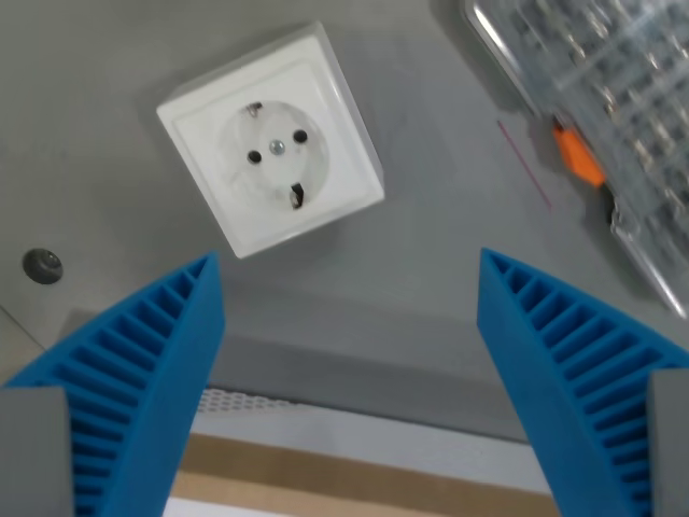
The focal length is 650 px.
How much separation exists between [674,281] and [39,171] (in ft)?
0.90

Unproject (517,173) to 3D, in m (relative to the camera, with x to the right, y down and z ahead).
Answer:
(0.073, -0.039, 0.280)

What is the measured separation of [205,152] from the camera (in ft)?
0.74

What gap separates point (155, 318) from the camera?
4.89 inches

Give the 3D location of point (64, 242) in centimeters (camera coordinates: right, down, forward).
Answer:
(-12.6, -1.0, 29.2)

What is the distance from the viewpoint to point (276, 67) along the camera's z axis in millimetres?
217

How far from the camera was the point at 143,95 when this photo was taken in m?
0.27

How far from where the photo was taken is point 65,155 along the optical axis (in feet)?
0.90

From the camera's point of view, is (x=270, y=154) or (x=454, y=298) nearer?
(x=270, y=154)

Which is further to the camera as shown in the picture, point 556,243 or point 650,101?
point 556,243

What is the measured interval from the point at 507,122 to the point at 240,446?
7.10 inches

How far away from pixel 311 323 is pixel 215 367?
5.3cm

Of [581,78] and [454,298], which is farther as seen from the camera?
[454,298]

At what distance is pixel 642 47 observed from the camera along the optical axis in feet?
0.80

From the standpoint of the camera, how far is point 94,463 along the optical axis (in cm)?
9.3

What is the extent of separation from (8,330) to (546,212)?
254mm

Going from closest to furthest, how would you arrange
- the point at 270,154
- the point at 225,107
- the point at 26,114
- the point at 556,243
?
the point at 225,107 → the point at 270,154 → the point at 26,114 → the point at 556,243

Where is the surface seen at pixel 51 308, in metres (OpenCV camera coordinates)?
(-0.138, 0.020, 0.305)

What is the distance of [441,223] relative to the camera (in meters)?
0.29

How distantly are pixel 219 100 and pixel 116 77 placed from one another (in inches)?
2.67

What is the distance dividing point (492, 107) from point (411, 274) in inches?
3.19

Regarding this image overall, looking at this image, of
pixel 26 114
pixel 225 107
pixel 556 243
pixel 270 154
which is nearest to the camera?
pixel 225 107

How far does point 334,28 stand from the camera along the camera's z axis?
256 millimetres
